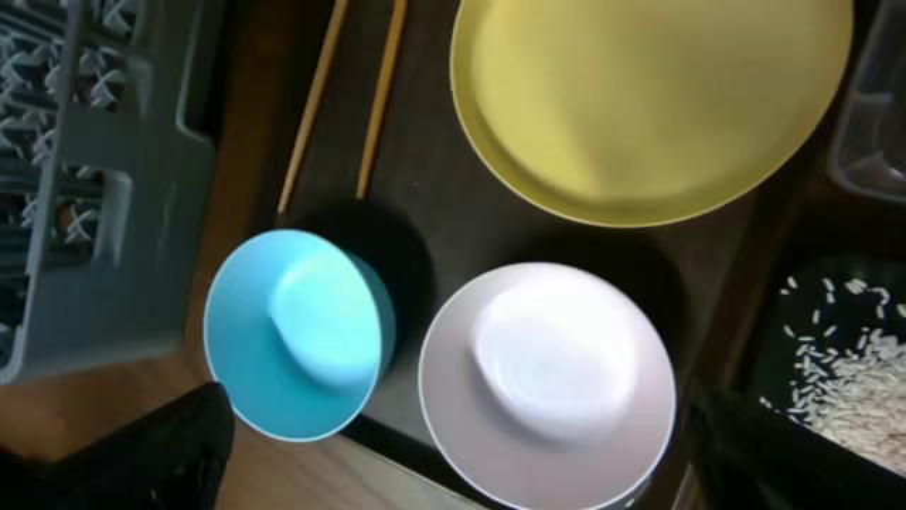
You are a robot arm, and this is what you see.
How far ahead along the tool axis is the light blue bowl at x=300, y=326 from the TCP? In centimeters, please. around 18.5 cm
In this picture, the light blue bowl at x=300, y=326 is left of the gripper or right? left
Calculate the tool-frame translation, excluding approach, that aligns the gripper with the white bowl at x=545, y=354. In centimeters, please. right: 5.2 cm, down: 8.4 cm
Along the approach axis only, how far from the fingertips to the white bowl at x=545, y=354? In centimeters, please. around 13.5 cm
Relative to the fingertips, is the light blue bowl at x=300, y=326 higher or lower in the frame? higher
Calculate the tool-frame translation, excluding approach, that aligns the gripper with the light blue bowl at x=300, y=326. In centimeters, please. left: 9.9 cm, down: 10.0 cm
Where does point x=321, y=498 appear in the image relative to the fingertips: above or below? below
